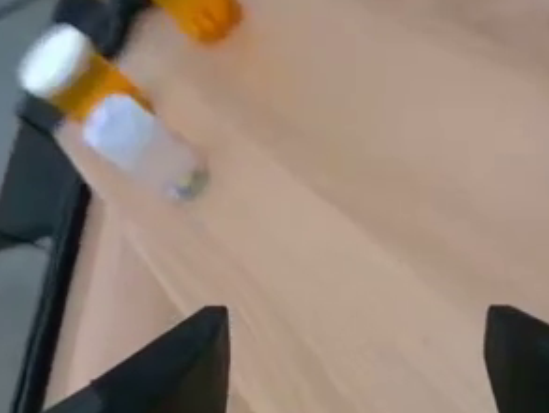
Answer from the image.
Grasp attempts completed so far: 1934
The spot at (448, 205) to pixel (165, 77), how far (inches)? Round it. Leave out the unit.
9
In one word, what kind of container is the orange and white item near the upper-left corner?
Bottle
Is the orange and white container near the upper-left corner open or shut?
Shut
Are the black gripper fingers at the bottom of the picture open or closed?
Open
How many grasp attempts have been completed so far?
So far, 1934 grasp attempts have been completed.
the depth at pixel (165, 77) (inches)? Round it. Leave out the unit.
16
